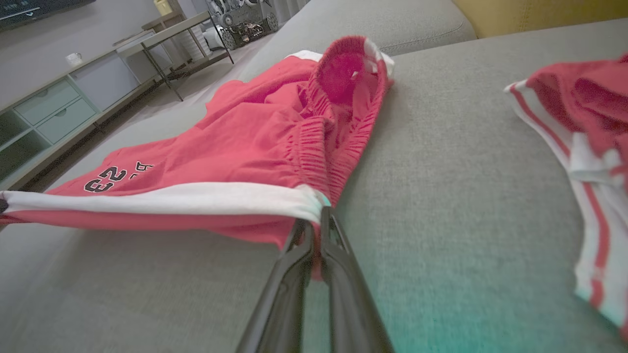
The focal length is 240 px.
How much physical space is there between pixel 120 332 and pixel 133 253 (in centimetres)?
6.1

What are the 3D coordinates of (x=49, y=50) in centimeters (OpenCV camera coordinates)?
(-207.6, -114.2, 175.3)

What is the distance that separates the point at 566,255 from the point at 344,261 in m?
0.098

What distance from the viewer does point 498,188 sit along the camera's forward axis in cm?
12.3

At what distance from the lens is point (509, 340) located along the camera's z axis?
0.086 metres

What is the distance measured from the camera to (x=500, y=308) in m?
0.093

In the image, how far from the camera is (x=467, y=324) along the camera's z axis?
9.3cm

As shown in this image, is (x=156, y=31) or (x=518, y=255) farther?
(x=156, y=31)

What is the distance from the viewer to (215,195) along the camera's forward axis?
0.396 ft

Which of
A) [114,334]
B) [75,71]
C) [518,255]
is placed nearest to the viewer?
[518,255]

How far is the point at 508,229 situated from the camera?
11.0 cm

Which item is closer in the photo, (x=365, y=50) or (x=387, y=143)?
(x=387, y=143)

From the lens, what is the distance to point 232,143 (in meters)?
0.189

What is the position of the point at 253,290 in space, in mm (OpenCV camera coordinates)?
(-33, 52, 132)

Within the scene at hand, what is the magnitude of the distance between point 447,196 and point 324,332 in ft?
0.306

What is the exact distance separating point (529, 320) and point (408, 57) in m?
0.291

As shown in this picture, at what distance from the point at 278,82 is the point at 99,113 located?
7.770 feet

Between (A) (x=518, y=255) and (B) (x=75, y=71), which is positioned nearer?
(A) (x=518, y=255)

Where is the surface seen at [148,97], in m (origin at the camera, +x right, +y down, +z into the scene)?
(-1.718, -1.026, 2.458)

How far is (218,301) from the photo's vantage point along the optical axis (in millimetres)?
135

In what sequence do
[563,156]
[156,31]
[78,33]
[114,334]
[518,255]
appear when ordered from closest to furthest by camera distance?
1. [518,255]
2. [563,156]
3. [114,334]
4. [78,33]
5. [156,31]

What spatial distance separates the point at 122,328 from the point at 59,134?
228.1 cm

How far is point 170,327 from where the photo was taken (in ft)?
0.445
